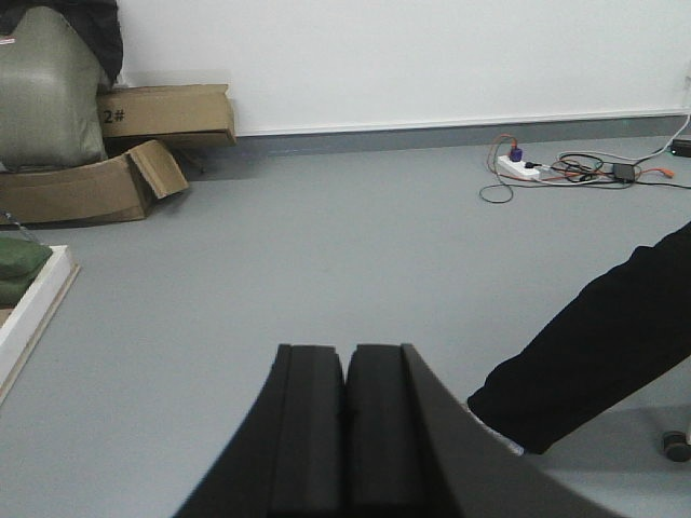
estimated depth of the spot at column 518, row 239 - 186 cm
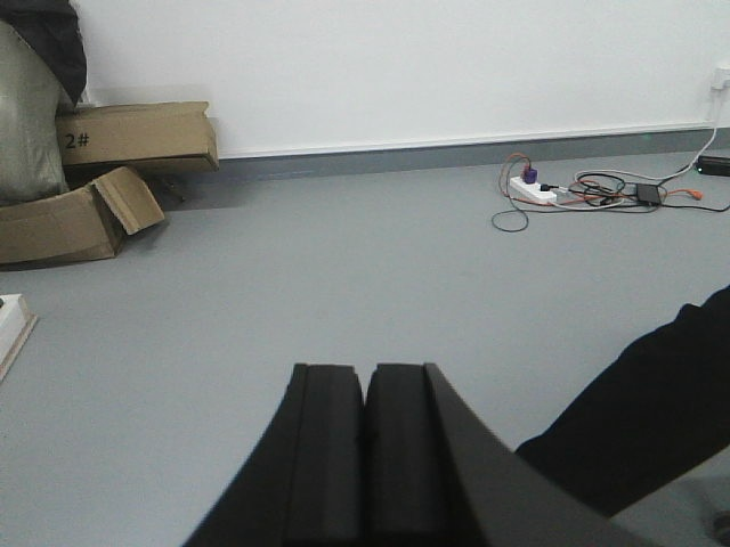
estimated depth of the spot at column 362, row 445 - 10 cm
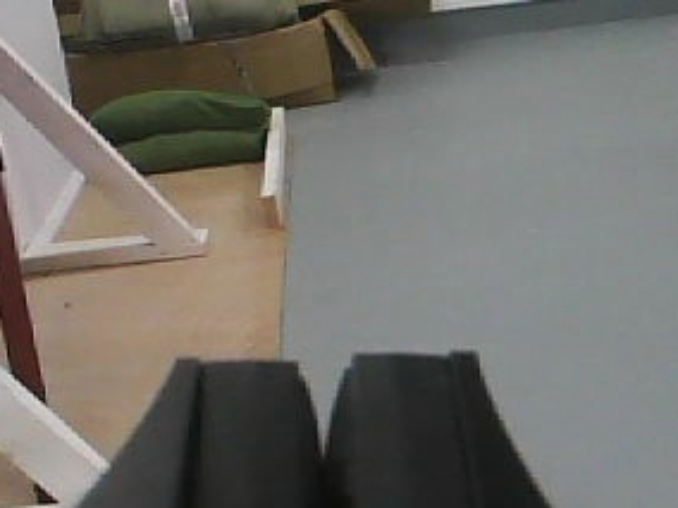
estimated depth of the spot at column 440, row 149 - 292 cm
